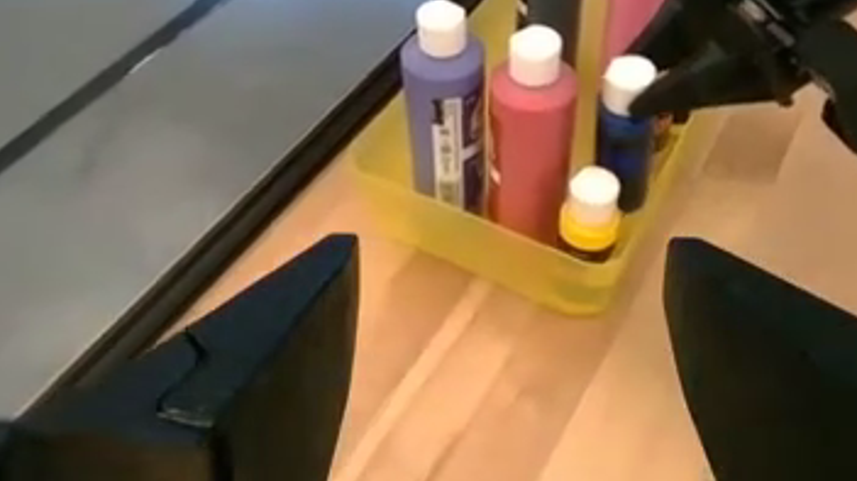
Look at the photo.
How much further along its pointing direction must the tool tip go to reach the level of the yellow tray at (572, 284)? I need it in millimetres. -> 306 mm
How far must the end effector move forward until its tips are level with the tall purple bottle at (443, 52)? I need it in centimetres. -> 33.4 cm
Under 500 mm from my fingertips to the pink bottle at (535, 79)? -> yes
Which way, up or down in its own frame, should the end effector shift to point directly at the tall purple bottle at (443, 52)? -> down
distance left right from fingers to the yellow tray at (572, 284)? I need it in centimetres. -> right 6.7 cm
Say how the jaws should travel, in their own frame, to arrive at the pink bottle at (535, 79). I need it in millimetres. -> right 41 mm, down 61 mm, forward 308 mm
